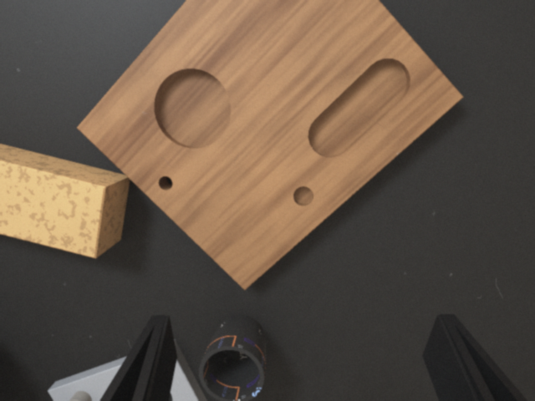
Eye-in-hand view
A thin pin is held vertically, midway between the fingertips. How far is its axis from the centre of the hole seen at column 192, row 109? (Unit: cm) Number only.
8.0
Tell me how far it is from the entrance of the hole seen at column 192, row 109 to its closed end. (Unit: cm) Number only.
0.7
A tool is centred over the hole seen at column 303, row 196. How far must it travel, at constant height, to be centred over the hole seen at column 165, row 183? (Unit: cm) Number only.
7.7
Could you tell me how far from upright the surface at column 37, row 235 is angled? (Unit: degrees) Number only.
90
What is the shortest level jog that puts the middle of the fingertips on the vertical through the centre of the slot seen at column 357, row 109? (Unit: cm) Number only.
6.1
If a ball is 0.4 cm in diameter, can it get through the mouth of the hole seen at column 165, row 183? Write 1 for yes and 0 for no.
1
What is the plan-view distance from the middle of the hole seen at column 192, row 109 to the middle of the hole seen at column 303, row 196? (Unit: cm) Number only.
7.6
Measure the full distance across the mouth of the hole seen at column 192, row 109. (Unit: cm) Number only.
4.2
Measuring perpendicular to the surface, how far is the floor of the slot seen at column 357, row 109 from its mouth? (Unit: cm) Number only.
0.7
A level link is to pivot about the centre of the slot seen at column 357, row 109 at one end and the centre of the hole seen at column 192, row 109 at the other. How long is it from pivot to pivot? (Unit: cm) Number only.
8.7
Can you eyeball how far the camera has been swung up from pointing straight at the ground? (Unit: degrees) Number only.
14
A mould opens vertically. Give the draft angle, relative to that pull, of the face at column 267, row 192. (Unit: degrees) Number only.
90
